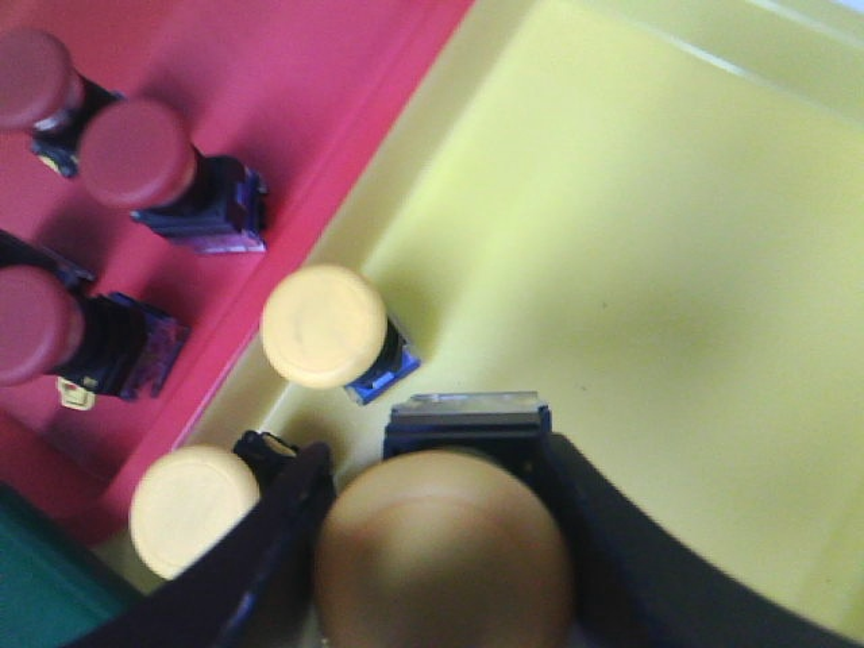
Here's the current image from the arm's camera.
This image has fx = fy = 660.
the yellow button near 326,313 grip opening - 3.8 cm
